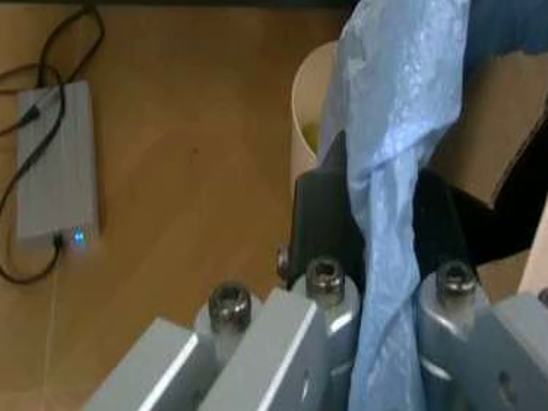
### At what distance from the camera does the point at [19, 253] appear? Tell me briefly.
Approximately 93.0 centimetres.

### What is the depth value of the point at [66, 218]? Tell me briefly.
Estimated at 91.7 centimetres.

### Compute the depth of the point at [122, 283] in camera coordinates. Tell me briefly.
93.1 centimetres from the camera.

### Is the separation between the point at [57, 285] and the camera under 60 centimetres? Yes or no?
no

### Can you tell how far the point at [70, 92] is from the camera? Tell me briefly.
100.0 centimetres or so.

